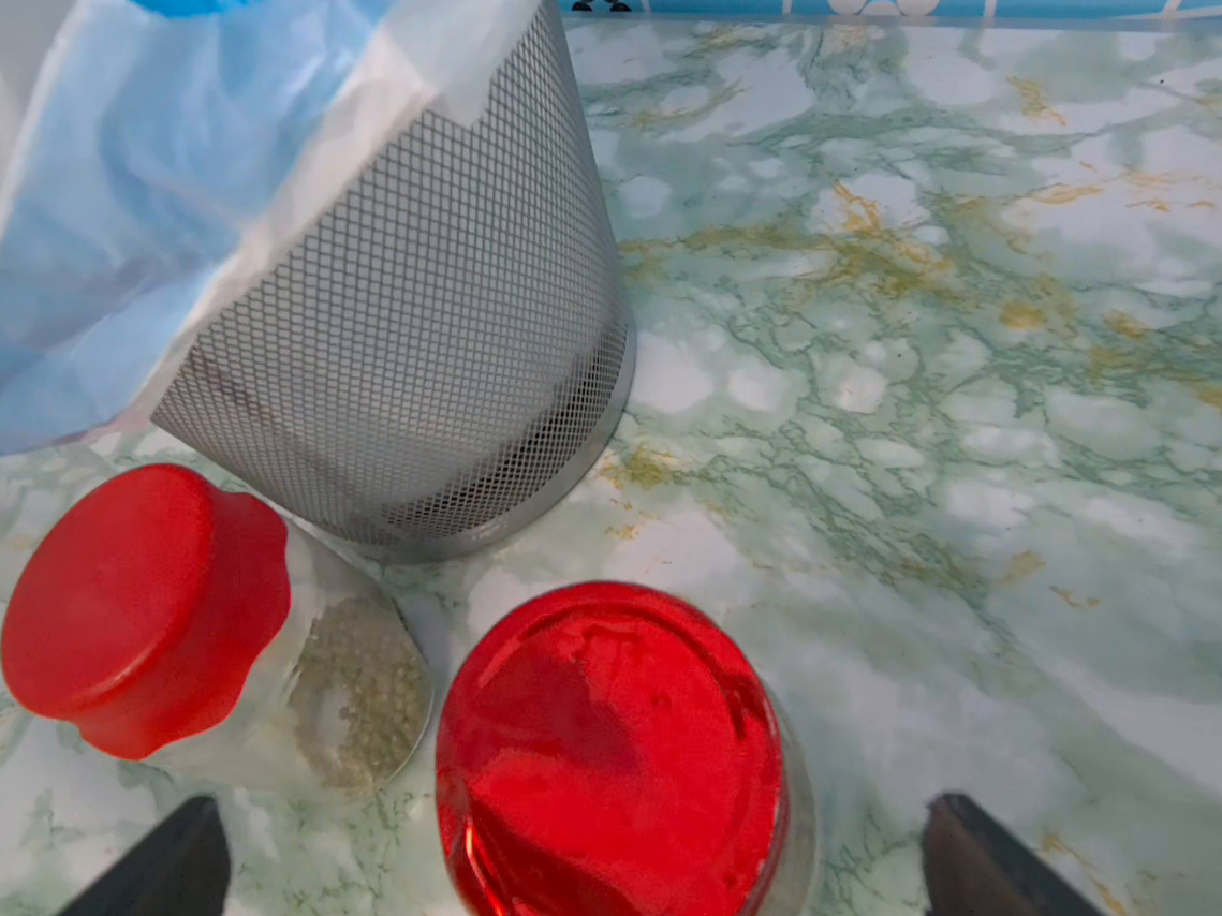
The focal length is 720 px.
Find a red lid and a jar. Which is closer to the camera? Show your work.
Red lid: pixel (613, 809), depth ≈ 12.6 cm
Jar: pixel (226, 658), depth ≈ 18.5 cm
Depths: 12.6 < 18.5
Closer: red lid
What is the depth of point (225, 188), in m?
0.102
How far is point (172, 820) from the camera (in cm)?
9.1
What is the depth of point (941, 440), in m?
0.279
